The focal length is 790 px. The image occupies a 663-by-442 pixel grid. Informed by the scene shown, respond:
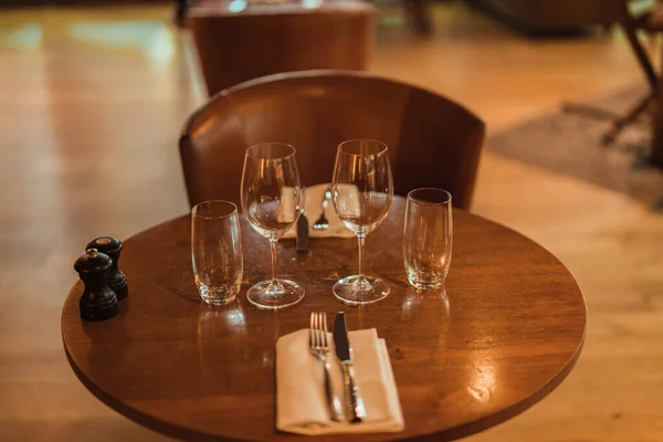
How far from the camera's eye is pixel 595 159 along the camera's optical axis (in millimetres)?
3832

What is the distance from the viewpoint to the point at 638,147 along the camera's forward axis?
13.0 ft

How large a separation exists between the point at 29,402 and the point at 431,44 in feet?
15.7

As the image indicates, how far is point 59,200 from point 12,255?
0.54 m

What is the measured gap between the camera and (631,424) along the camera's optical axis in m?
2.01

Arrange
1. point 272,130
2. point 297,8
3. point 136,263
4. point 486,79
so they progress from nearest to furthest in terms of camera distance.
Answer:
point 136,263 < point 272,130 < point 297,8 < point 486,79

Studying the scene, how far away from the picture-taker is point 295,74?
198 cm

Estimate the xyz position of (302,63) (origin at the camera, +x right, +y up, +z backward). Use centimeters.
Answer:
(-12, 67, -336)

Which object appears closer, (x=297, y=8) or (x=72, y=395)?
(x=72, y=395)

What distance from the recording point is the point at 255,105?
1.90 meters

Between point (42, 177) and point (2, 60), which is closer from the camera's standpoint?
point (42, 177)

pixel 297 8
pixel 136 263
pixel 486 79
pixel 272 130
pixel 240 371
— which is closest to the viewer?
pixel 240 371

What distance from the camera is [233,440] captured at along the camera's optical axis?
36.8 inches

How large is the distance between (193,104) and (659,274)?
2.89 metres

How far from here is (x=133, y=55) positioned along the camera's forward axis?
586 centimetres

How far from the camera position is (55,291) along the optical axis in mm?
2633

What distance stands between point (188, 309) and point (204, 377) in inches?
7.1

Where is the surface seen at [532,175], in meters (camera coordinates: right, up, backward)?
(0.93, 0.21, -3.67)

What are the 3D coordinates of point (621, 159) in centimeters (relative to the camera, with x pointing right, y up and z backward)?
(140, 30, -381)

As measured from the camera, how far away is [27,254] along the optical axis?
290cm

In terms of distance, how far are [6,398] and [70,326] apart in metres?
1.11

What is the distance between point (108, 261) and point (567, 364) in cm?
67

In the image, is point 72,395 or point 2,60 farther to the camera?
point 2,60
